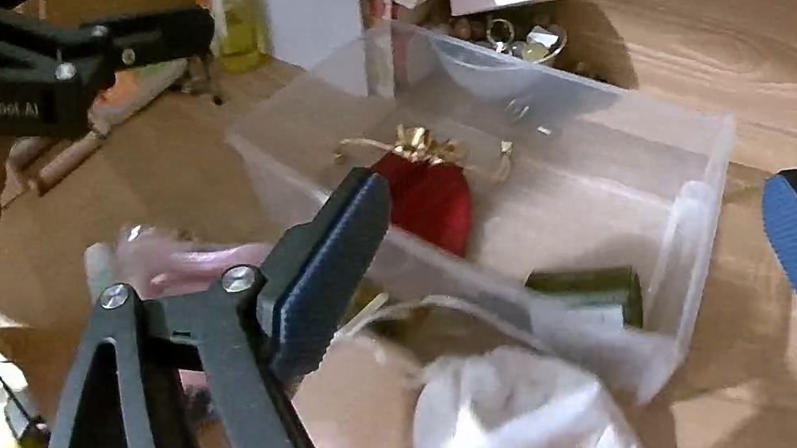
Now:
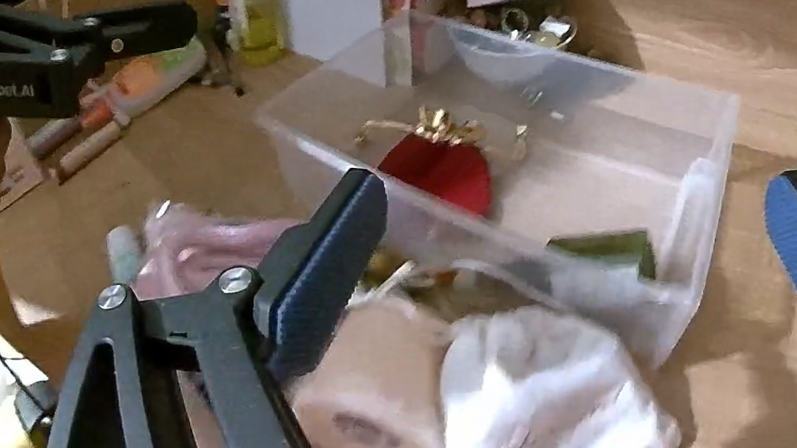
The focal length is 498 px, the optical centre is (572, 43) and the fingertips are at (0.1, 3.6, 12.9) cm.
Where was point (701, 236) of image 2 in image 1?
[694, 264]
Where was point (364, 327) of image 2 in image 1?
[333, 368]
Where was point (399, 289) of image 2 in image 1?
[370, 327]
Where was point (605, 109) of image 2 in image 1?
[594, 124]
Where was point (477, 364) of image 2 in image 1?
[450, 410]
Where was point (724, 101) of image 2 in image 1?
[720, 120]
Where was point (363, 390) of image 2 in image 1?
[332, 434]
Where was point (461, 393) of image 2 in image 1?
[434, 439]
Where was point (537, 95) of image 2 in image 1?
[523, 109]
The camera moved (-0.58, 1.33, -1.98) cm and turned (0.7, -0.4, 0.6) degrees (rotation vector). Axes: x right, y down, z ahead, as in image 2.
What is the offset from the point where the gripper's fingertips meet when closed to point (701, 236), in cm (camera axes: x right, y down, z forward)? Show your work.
Same point in image 1: (694, 264)
Lens distortion: too large to triangulate
Depth by eye ≈ 21.1 cm
Right of the camera ≈ 5.9 cm
Down from the camera ≈ 8.9 cm
From the fingertips = (right, down, depth) - fingertips = (5.9, 8.9, 21.1) - (0.1, 3.6, 12.9) = (5.8, 5.3, 8.2) cm
Between the fingers? no
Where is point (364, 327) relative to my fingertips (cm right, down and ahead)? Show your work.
Same point in image 1: (333, 368)
Lens distortion: too large to triangulate
Depth by eye ≈ 16.6 cm
Right of the camera ≈ -8.5 cm
Down from the camera ≈ 11.6 cm
From the fingertips = (right, down, depth) - fingertips = (-8.5, 11.6, 16.6) - (0.1, 3.6, 12.9) = (-8.6, 8.0, 3.7) cm
Between the fingers? no
